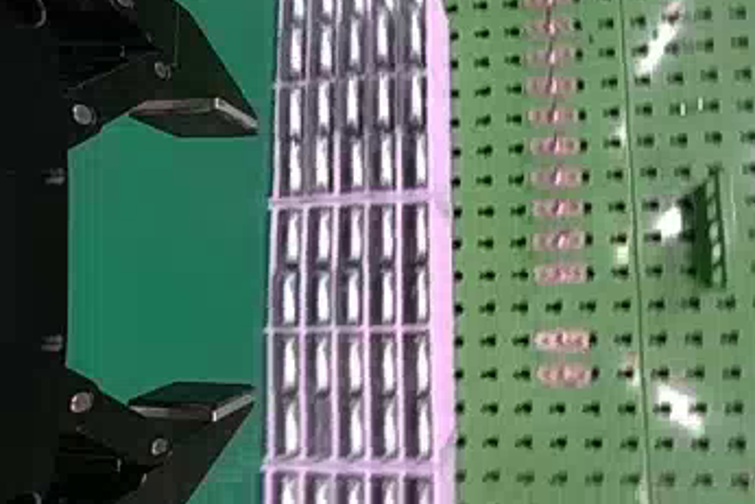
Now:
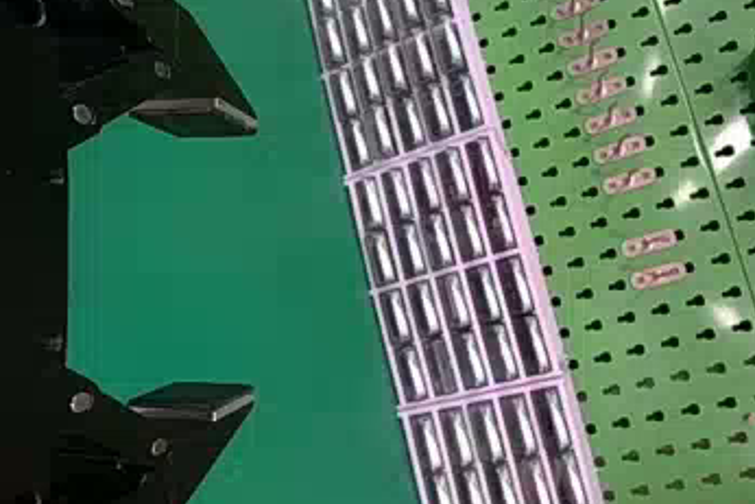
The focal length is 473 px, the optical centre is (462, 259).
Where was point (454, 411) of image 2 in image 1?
[322, 478]
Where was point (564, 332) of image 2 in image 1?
[459, 408]
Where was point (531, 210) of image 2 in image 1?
[459, 276]
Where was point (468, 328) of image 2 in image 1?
[358, 393]
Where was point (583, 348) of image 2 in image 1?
[474, 428]
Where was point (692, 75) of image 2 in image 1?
[644, 187]
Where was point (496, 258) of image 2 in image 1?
[404, 329]
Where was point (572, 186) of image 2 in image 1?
[505, 263]
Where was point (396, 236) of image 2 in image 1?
[307, 278]
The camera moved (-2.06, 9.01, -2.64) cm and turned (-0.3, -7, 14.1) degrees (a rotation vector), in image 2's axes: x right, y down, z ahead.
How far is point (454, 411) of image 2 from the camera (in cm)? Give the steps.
In image 1: (322, 478)
Lens distortion: small
Corrected for the turn = (322, 478) rotated by (0.3, 7, -14.1) degrees = (438, 490)
Shift in y = 490 - 411 = 79 px
Pixels from centre = 490 - 259 = 231 px
Depth = (focal length · move down - pixels from centre · move ahead) / shift = (473 · 9.01 - 231 · (-2.64)) / 79 = (4261.73 - (-609.84)) / 79 = 4871.57 / 79 = 61.7 cm
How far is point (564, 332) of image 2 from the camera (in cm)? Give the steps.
In image 1: (459, 408)
Lens distortion: small
Corrected for the turn = (459, 408) rotated by (0.3, 7, -14.1) degrees = (553, 396)
Shift in y = 396 - 332 = 64 px
Pixels from centre = 396 - 259 = 137 px
Depth = (focal length · move down - pixels from centre · move ahead) / shift = (473 · 9.01 - 137 · (-2.64)) / 64 = (4261.73 - (-361.68)) / 64 = 4623.41 / 64 = 72.2 cm
